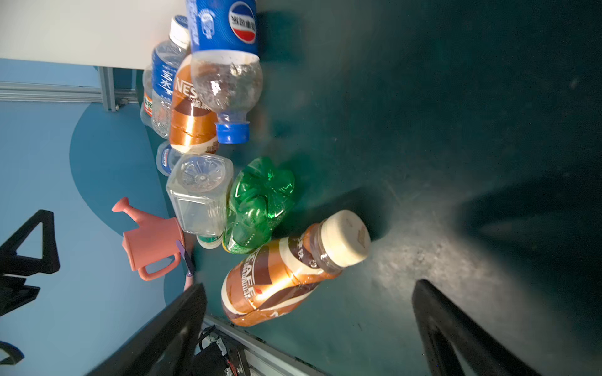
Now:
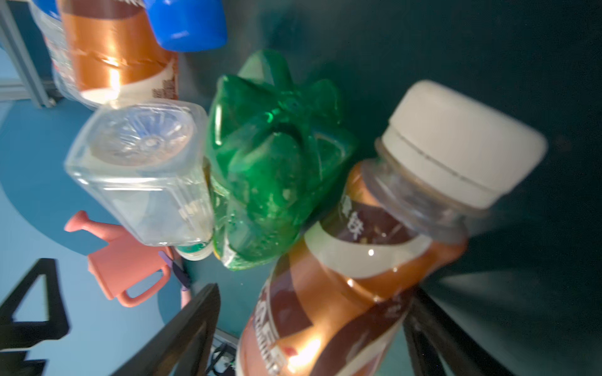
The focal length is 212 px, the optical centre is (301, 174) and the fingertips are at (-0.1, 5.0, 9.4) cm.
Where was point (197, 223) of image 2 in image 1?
[216, 223]
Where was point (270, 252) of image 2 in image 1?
[251, 244]
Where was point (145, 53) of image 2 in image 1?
[207, 130]
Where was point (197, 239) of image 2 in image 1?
[213, 233]
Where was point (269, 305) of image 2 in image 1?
[253, 268]
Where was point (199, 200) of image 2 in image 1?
[220, 209]
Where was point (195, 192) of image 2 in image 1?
[219, 205]
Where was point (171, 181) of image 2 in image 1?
[209, 200]
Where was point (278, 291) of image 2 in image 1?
[258, 263]
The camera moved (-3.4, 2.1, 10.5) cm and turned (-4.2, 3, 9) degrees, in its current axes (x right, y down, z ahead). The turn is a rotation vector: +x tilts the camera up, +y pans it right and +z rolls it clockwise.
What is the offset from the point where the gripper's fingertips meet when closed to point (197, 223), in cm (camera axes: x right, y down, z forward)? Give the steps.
In image 1: (216, 223)
Lens distortion: small
Corrected for the turn = (216, 223) rotated by (4.2, -3, -9) degrees = (212, 221)
Disparity in x = 212 - 197 = 15 px
Pixels from centre = 212 - 301 = -89 px
Depth = (focal length × move right - pixels from centre × move ahead) / disparity = (212 × (-3.4) - (-89) × 10.5) / 15 = (-720.8 - (-934.5)) / 15 = 213.7 / 15 = 14.2 cm
Right of the camera ≈ -7.0 cm
Down from the camera ≈ 3.1 cm
From the fingertips = (right, down, depth) - fingertips = (-7.0, 3.1, 14.2) - (-0.1, 5.0, 9.4) = (-6.9, -1.9, 4.8) cm
If I closed now, would that point be between the fingertips? no
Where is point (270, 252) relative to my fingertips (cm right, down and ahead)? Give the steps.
In image 1: (251, 244)
Lens distortion: small, but non-square pixels can throw off triangulation
Depth by eye ≈ 9.3 cm
Right of the camera ≈ -1.4 cm
Down from the camera ≈ 3.2 cm
From the fingertips = (right, down, depth) - fingertips = (-1.4, 3.2, 9.3) - (-0.1, 5.0, 9.4) = (-1.3, -1.8, -0.1) cm
If I closed now, would that point be between the fingertips? maybe
